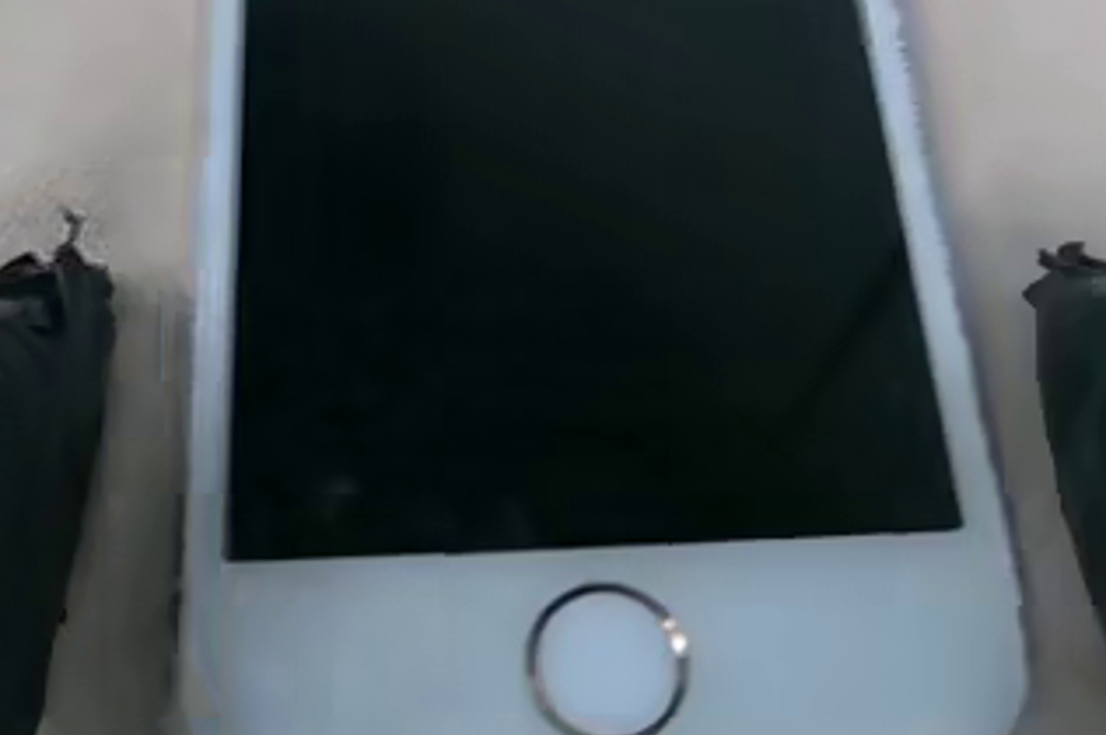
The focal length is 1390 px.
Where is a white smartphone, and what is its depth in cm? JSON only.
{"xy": [596, 502], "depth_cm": 9.1}
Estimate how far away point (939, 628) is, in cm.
8.8
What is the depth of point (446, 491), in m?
0.09
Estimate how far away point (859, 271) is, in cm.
9.9
